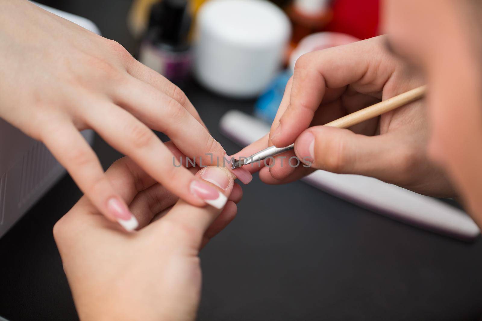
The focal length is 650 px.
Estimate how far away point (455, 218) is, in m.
0.361
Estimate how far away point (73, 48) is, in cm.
27.7
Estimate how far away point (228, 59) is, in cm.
39.1
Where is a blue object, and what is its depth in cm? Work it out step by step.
Position in the image: (272, 97)
Edge pixels: (261, 118), (286, 69)
Apparent span = √((286 − 261)² + (118 − 69)²) = 55 px
True span ≈ 3.4 cm
Depth = focal length × true span / apparent span = 650 × 3.4 / 55 = 40.2 cm
